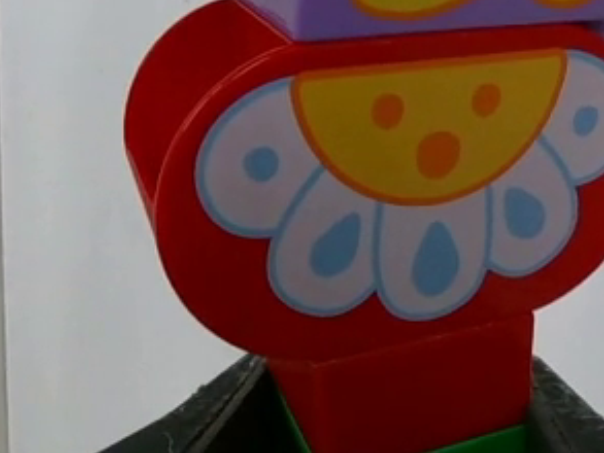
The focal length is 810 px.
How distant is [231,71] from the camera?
85 mm

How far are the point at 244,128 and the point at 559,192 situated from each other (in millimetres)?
41

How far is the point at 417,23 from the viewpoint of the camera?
85mm

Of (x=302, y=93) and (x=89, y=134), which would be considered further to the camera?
(x=89, y=134)

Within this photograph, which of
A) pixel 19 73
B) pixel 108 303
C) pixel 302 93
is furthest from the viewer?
pixel 19 73

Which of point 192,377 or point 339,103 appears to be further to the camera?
point 192,377

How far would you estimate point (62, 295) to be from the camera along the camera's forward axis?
48.4 centimetres

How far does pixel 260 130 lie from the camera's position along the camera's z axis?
0.085m

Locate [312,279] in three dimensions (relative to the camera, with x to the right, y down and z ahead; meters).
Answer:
(0.001, 0.006, 0.094)

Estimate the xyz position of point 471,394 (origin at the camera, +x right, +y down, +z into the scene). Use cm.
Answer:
(2.4, 2.4, 11.1)

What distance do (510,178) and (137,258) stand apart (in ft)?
1.237

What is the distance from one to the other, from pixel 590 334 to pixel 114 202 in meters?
0.268

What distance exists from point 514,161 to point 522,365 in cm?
3.3

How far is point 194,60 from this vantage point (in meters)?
0.094

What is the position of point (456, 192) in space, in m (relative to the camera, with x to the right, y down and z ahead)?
(0.018, -0.004, 0.094)

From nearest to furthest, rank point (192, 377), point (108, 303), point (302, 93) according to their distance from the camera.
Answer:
point (302, 93) < point (192, 377) < point (108, 303)

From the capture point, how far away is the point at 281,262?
9.2 cm

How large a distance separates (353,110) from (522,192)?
2.5cm

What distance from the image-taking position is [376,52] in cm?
8.5

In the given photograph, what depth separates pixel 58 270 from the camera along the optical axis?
0.485m

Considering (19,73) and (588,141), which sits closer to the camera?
(588,141)

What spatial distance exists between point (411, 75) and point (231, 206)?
0.077 ft

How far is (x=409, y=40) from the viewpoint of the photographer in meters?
0.086
